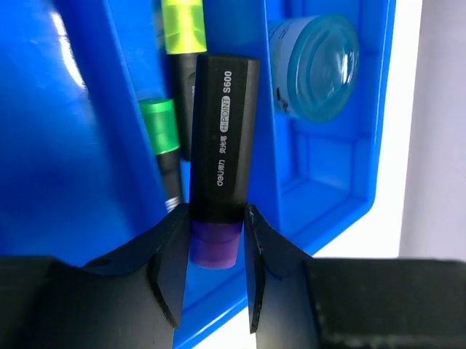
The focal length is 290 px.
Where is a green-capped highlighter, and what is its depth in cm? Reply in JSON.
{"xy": [158, 124], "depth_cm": 17.6}
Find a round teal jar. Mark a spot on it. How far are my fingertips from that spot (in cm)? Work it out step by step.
Where the fingertips would meet: at (217, 209), depth ~ 14.9 cm
Round teal jar: at (314, 67), depth ~ 17.0 cm
Forward = object depth - fingertip depth = 17.0 - 14.9 = 2.1 cm
Right of the fingertips ~ 5.8 cm
Down from the fingertips ~ -8.2 cm
Total distance = sqrt(forward**2 + right**2 + down**2) = sqrt(2.1**2 + 5.8**2 + (-8.2)**2) = 10.3 cm
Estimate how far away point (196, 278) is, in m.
0.194
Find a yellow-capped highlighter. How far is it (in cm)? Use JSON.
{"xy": [182, 25], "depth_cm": 16.5}
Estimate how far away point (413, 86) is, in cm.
40.3
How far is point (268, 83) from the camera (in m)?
0.168
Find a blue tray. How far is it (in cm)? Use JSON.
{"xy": [102, 145], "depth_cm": 17.7}
